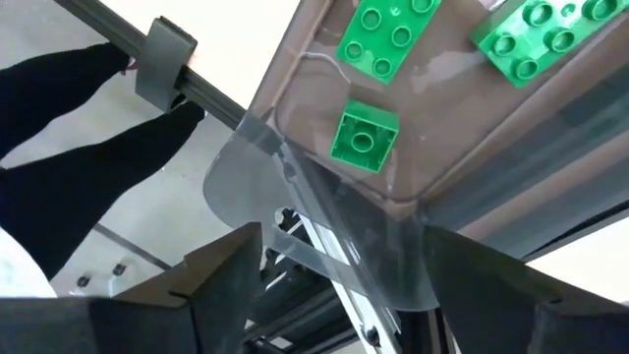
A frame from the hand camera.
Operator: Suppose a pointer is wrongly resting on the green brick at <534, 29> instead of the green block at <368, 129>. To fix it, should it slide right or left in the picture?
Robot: Left.
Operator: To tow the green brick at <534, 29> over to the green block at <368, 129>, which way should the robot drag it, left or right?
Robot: Left.
